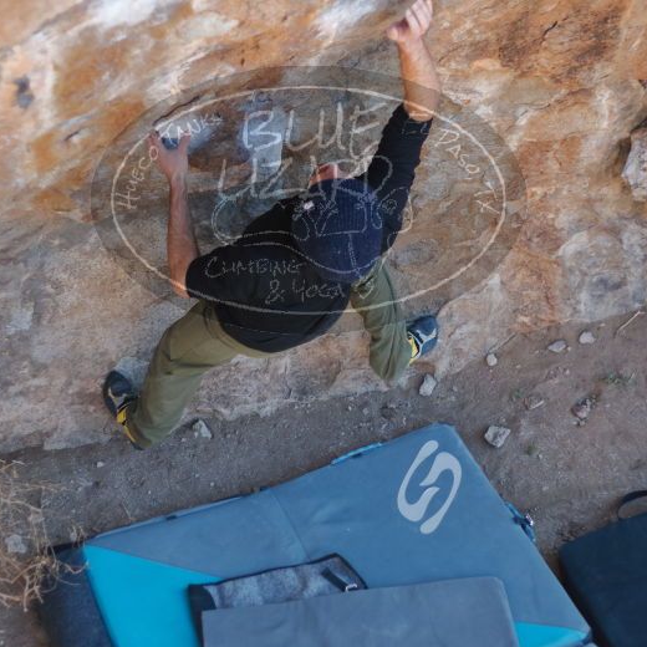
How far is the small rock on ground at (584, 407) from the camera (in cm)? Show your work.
Edges: (595, 396), (574, 418)
Physical size ≈ 11.7 cm
Apparent size = √((595 - 574)² + (418 - 396)²) = 30 px
Focal length ≈ 890 px
Depth = focal length · physical size / apparent size = 890 · 11.7 / 30 = 347.1 cm
